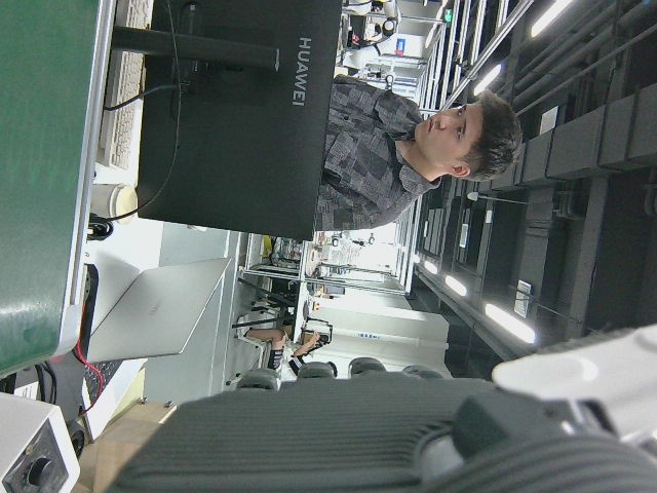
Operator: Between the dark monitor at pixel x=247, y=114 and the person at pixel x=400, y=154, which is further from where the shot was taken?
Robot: Of the person at pixel x=400, y=154 and the dark monitor at pixel x=247, y=114, the one sitting further away is the person.
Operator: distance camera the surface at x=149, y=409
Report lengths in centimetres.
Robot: In camera coordinates, the surface at x=149, y=409 has a depth of 102.1cm.
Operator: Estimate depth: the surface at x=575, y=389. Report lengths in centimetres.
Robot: Relative to the camera, the surface at x=575, y=389 sits at a depth of 9.1cm.
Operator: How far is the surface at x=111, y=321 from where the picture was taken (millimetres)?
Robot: The surface at x=111, y=321 sits 887mm from the camera.
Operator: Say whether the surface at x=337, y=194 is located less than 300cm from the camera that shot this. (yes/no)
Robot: yes
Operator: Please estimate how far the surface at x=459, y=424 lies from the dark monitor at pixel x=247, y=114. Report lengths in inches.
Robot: Taking depth into account, the surface at x=459, y=424 and the dark monitor at pixel x=247, y=114 are 29.7in apart.
